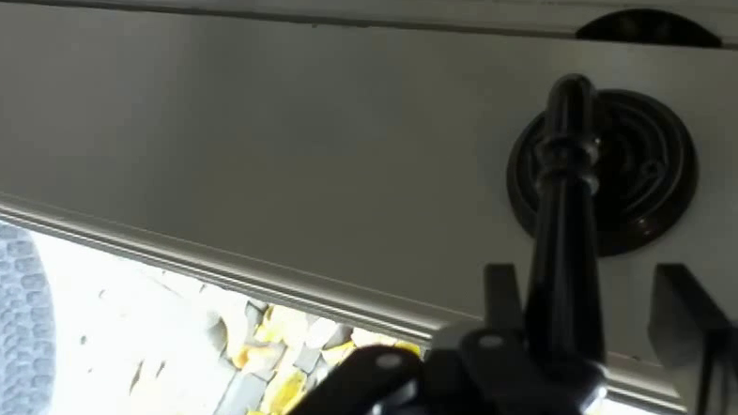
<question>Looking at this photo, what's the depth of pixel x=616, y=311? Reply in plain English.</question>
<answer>From the viewpoint of this photo, pixel x=616, y=311 is 20.6 centimetres away.</answer>
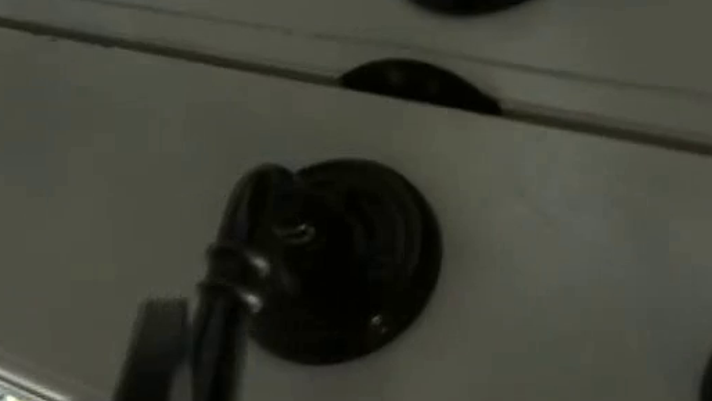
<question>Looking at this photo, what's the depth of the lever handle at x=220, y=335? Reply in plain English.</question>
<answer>From the viewpoint of this photo, the lever handle at x=220, y=335 is 22.5 centimetres away.</answer>
